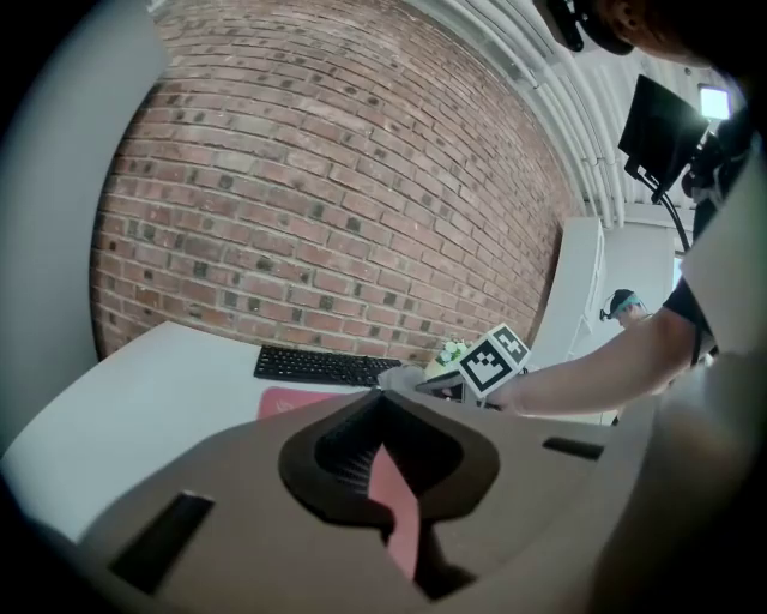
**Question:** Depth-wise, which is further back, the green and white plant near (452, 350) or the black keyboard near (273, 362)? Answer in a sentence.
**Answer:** The green and white plant is the farther one.

